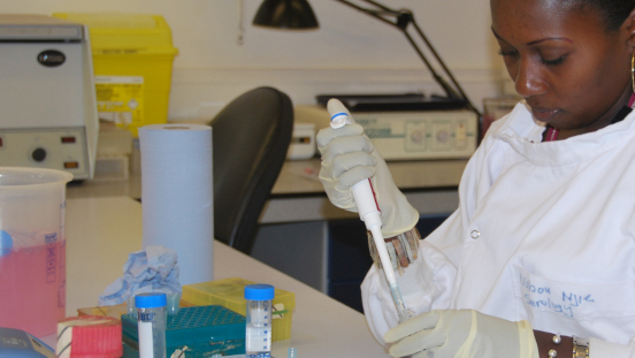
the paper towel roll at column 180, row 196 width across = 0.10m
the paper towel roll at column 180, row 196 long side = 0.23m
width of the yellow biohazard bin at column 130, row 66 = 0.27m
